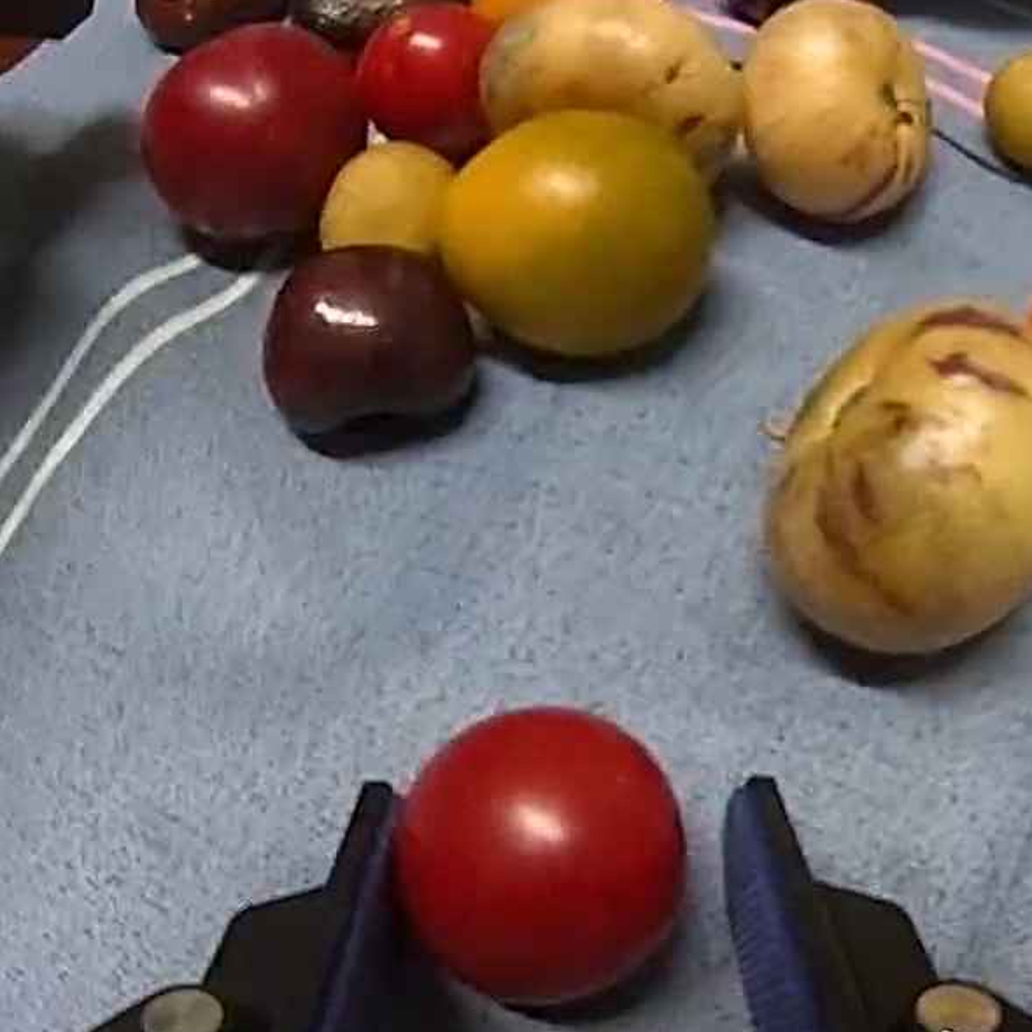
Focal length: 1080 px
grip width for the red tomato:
30mm
